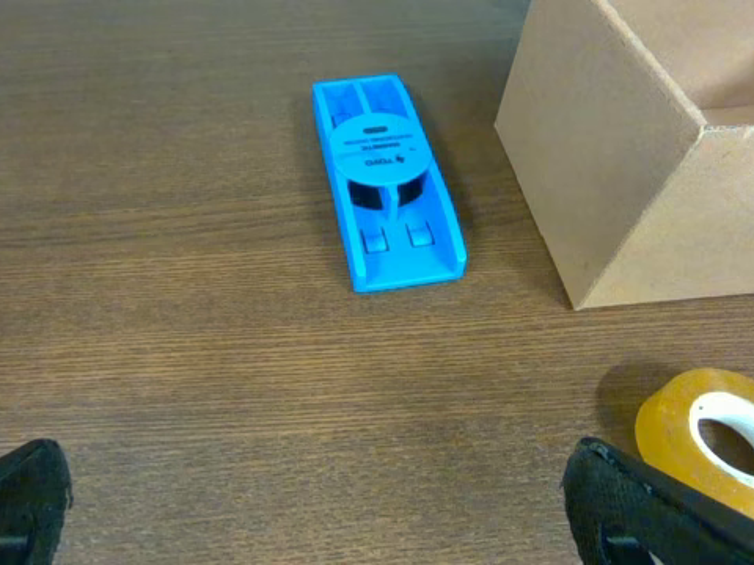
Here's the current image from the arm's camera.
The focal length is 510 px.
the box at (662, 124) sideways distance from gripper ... Right by 11.2 centimeters.
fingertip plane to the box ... 10.1 centimeters.
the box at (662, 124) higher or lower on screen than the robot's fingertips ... Higher.
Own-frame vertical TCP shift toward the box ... Up.
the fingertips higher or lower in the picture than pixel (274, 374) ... Lower.
